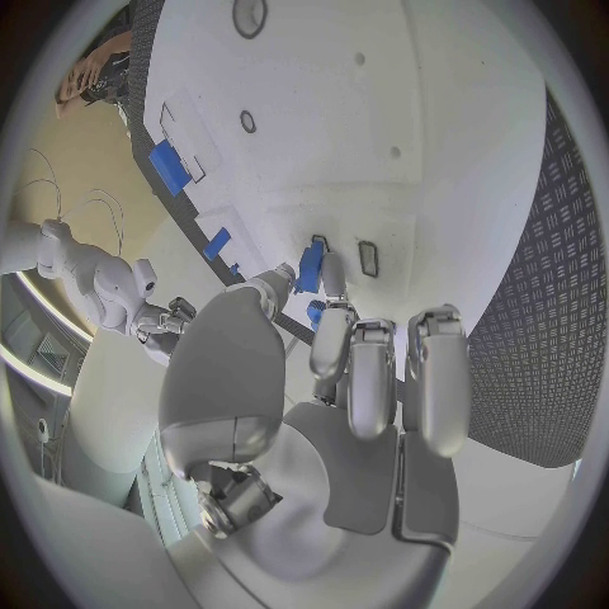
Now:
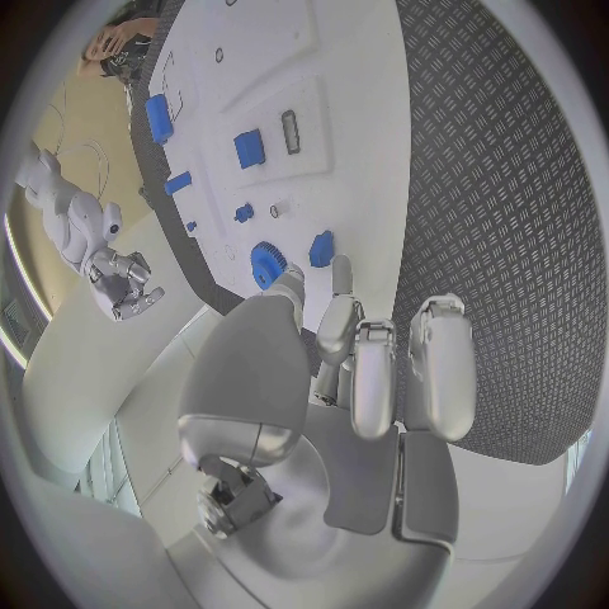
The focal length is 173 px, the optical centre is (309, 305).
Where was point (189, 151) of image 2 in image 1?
[218, 202]
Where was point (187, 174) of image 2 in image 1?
[223, 231]
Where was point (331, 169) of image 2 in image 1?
[407, 294]
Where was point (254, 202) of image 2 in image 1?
hidden
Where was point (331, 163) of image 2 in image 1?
[409, 291]
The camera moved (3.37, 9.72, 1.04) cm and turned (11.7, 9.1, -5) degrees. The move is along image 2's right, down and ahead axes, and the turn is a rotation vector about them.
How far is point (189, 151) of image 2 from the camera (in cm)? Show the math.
In image 1: (218, 202)
Lens distortion: too large to triangulate
Estimated depth ~ 17.2 cm
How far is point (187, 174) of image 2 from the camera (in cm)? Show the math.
In image 1: (223, 231)
Lens distortion: too large to triangulate
Estimated depth ~ 17.5 cm
